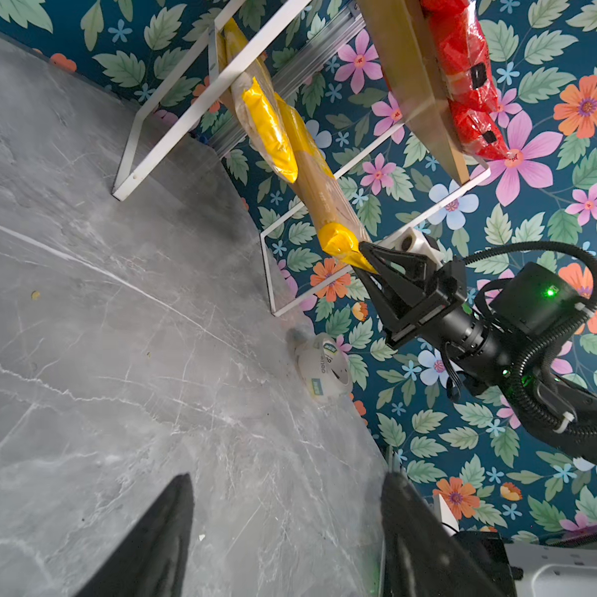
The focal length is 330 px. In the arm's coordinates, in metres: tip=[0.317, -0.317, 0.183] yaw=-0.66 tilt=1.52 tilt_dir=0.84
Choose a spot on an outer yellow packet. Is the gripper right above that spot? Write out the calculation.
Outer yellow packet: pixel (342, 231)
Where the gripper would land: below the picture
Offset right in the picture ≈ 0.050 m
Offset up in the picture ≈ 0.258 m
Picture right, in the arm's axes = (cos(yaw), sin(yaw)) = (cos(-0.66), sin(-0.66)) = (0.790, -0.613)
Picture up, in the arm's axes = (-sin(yaw), cos(yaw)) = (0.613, 0.790)
Move = offset right × picture right + offset up × picture up = 0.050 × (0.790, -0.613) + 0.258 × (0.613, 0.790) = (0.198, 0.173) m
Target = tip + move = (0.317, -0.317) + (0.198, 0.173) = (0.515, -0.144) m
Distance to move = √(0.198² + 0.173²) = 0.263 m
Lined up (within 0.02 m)? 0.263 ≥ 0.02, so no
